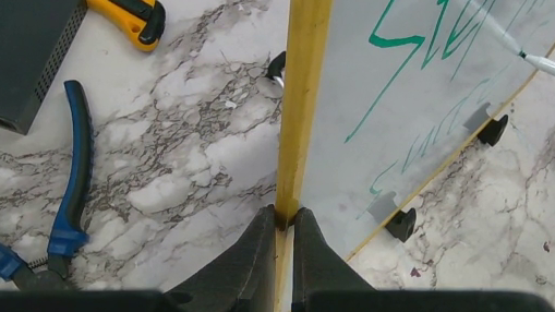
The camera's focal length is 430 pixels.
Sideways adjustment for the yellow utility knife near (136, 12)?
11.0 centimeters left
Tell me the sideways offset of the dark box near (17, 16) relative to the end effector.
17.0 centimeters left
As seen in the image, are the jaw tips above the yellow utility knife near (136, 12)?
nope
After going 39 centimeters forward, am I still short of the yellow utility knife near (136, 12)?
nope
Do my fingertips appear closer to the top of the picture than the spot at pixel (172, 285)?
yep
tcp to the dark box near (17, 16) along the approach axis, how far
roughly 15.5 centimeters
